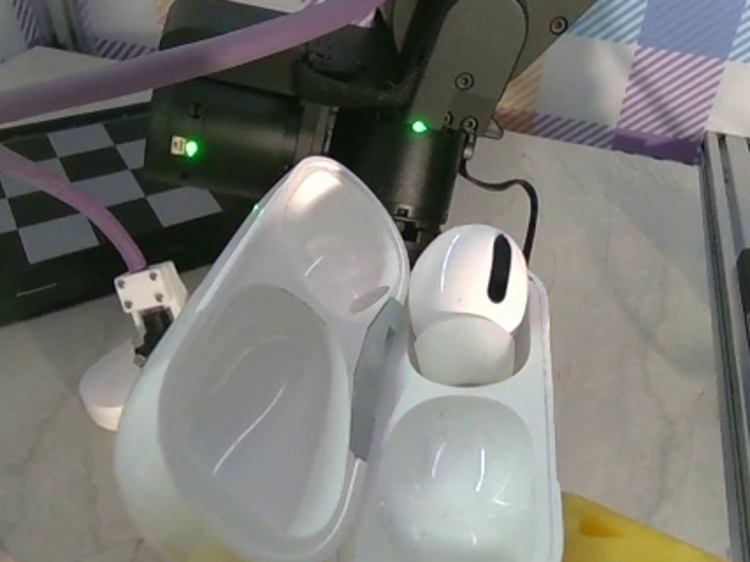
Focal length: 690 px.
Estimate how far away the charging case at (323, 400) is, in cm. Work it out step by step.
Physical size ≈ 4.0 cm
Edge pixels: (180, 316), (563, 540)
Apparent size = √((563 − 180)² + (540 − 316)²) = 444 px
Distance = focal length × physical size ÷ apparent size = 690 × 4.0 ÷ 444 = 6.2 cm
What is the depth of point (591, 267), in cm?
51.5
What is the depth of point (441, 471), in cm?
7.0
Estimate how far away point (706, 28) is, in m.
0.653
